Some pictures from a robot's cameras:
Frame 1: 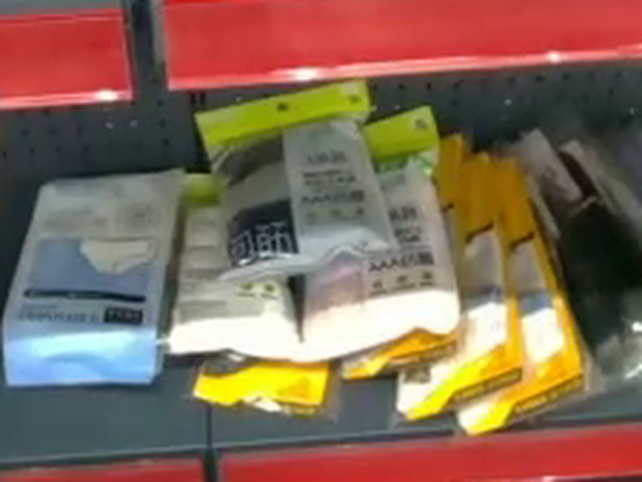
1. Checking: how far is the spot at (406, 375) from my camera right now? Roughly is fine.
77 cm
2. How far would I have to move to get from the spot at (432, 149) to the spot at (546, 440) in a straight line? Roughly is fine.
26 cm
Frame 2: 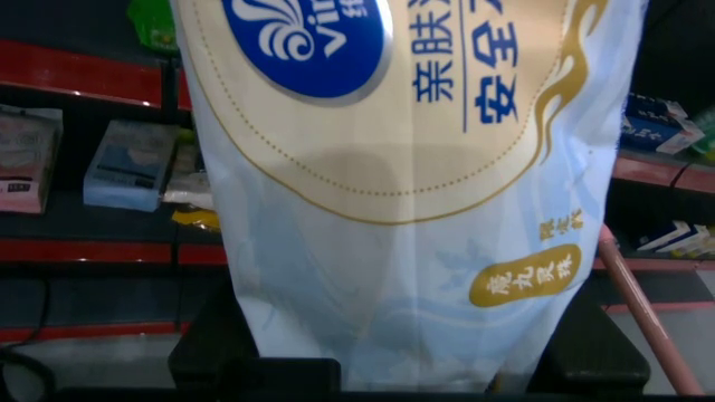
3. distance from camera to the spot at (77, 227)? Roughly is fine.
60 cm
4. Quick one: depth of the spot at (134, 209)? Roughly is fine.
64 cm
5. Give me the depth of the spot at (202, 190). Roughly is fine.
66 cm
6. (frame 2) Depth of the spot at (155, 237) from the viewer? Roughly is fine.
64 cm
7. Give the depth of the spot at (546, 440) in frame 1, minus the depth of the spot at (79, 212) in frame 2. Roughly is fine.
18 cm
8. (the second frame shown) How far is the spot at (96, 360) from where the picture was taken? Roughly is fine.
90 cm
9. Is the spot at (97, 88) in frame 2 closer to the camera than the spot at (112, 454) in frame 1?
Yes
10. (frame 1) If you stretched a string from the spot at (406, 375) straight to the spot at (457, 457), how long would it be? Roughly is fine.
8 cm
